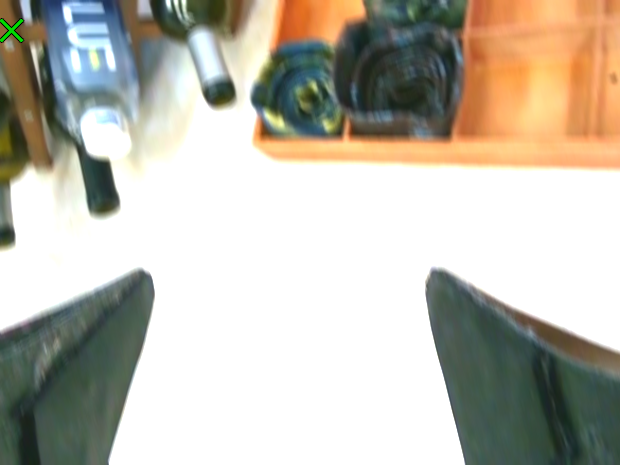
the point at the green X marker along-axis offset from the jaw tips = 30.8 cm
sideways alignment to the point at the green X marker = left 25.5 cm
